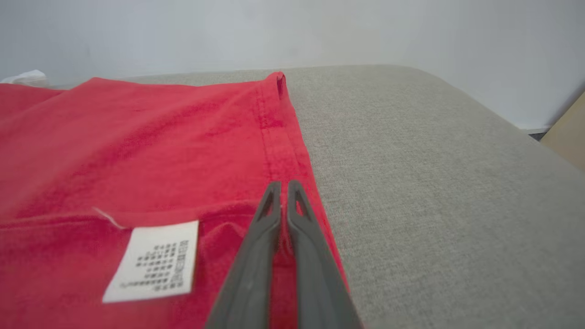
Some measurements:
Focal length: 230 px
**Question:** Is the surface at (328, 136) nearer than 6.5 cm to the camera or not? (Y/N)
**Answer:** N

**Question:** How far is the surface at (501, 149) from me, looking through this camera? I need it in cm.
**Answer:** Maybe 17.3 cm.

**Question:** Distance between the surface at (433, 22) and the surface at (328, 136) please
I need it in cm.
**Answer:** Roughly 43.4 cm in a straight line.

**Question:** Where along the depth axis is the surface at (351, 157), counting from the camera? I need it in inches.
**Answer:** I'd estimate 5.7 in.

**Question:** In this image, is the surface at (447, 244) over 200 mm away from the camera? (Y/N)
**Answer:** N

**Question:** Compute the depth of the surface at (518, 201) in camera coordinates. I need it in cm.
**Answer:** Roughly 13.2 cm.

